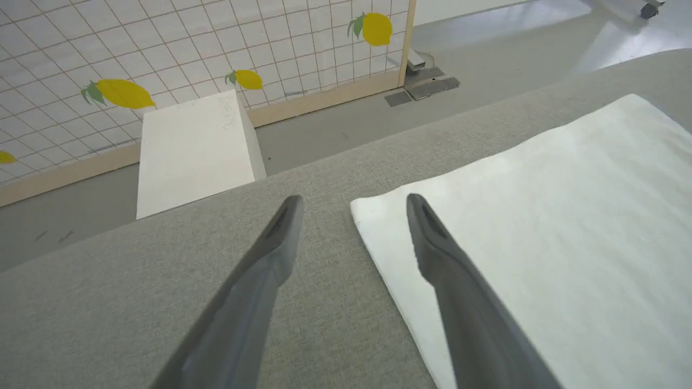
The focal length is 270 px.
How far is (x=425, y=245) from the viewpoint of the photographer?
3.63 inches

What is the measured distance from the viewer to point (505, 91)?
0.80 meters

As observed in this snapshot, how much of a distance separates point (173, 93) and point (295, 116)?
0.31m

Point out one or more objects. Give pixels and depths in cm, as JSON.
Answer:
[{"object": "lemon-patterned tiled panel", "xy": [162, 43], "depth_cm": 51.9}, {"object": "white box", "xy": [188, 146], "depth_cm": 57.0}]

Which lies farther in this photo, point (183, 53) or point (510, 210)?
point (183, 53)

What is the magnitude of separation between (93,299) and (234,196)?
13.3cm

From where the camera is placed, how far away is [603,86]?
1.000 feet

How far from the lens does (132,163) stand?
72.6 cm

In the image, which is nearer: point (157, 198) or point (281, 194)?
point (281, 194)

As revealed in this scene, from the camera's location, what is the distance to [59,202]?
683 mm

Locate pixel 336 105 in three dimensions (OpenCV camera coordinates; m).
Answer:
(-0.020, -0.245, 0.809)

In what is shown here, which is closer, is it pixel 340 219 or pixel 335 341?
pixel 335 341

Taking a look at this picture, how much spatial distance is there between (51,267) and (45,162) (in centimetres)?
63.9

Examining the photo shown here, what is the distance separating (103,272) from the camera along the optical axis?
21.5 cm

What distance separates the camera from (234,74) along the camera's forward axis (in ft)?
2.05

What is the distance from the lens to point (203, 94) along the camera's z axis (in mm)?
636

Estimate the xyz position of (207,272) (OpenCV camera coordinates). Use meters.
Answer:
(-0.105, 0.068, 0.206)

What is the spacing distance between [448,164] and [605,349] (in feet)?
0.55
